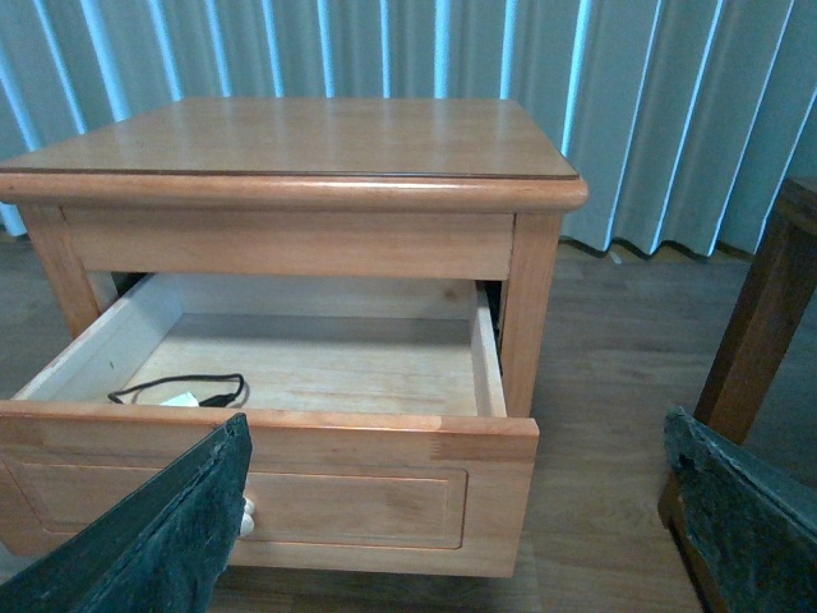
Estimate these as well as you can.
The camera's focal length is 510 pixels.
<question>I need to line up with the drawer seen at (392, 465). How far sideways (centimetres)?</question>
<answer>1.8 cm left</answer>
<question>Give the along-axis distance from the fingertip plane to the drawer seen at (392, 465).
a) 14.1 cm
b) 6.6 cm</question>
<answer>a)</answer>
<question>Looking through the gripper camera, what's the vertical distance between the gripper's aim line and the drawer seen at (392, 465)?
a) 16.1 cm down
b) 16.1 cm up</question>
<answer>a)</answer>
